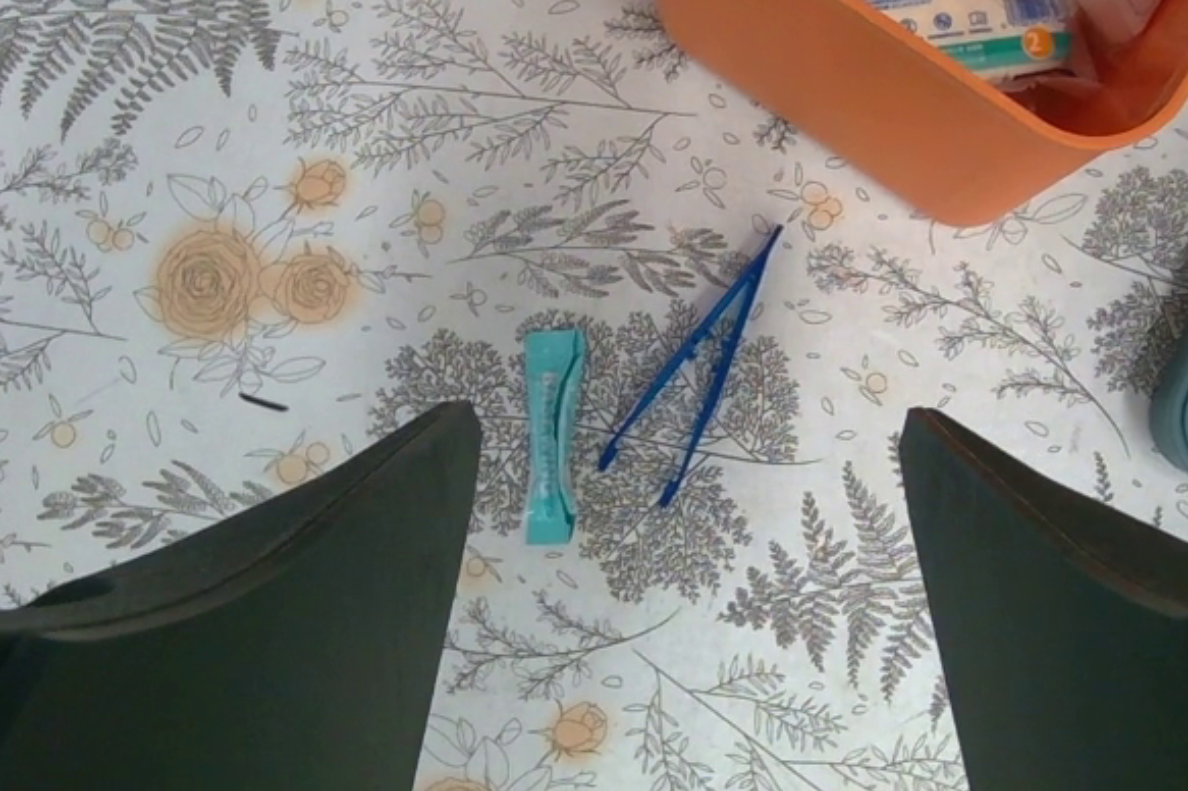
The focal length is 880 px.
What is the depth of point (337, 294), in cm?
32.4
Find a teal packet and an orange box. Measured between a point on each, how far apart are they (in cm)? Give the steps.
Teal packet: at (559, 345), depth ~ 31.6 cm
Orange box: at (956, 147), depth ~ 23.3 cm
Difference across the image ~ 13.2 cm
Depth difference = 31.6 - 23.3 = 8.3 cm
Total distance = sqrt(difference across the image**2 + depth difference**2) = sqrt(13.2**2 + 8.3**2) = 15.6 cm
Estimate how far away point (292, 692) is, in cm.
8.2
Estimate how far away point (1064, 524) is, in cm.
9.2
